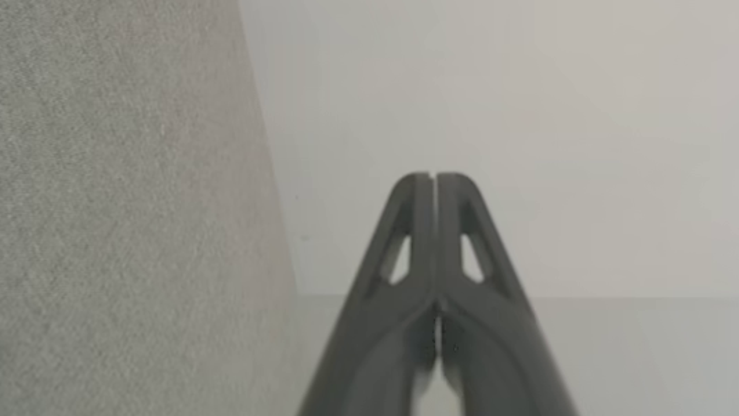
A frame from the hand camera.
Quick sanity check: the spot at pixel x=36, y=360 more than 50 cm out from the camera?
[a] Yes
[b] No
[b]
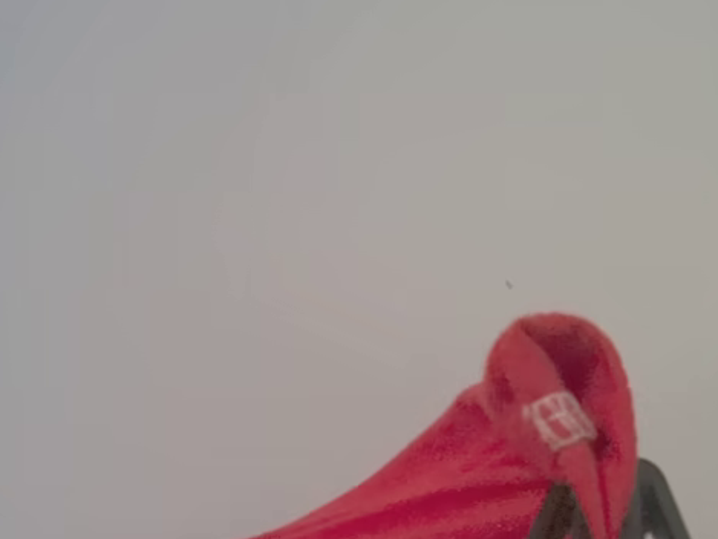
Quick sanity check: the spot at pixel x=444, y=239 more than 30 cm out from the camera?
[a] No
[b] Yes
[b]
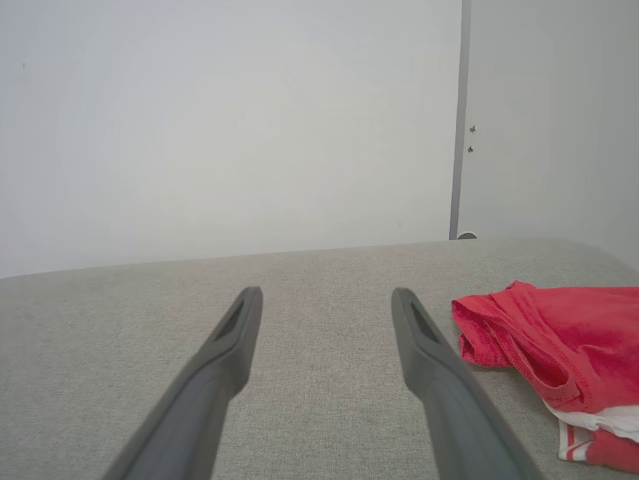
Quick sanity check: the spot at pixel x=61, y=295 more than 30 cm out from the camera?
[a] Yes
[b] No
[a]
